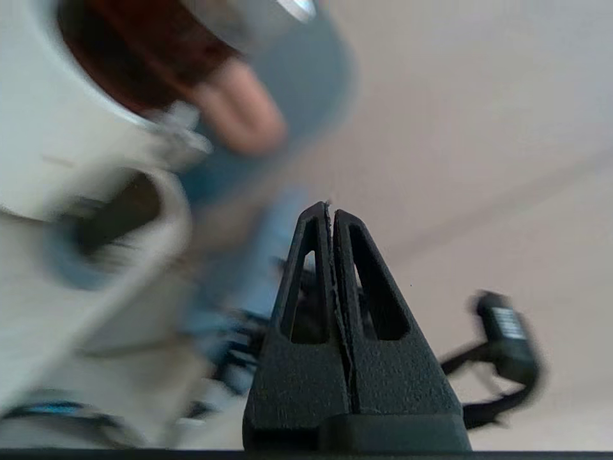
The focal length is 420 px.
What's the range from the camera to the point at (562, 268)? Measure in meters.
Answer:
Roughly 1.415 meters.
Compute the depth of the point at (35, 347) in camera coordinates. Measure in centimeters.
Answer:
50.2 centimeters from the camera.
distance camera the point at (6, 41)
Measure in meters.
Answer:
Estimated at 0.427 meters.
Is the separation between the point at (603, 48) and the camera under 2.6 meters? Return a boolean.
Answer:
true
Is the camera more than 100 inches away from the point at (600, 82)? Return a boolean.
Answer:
false
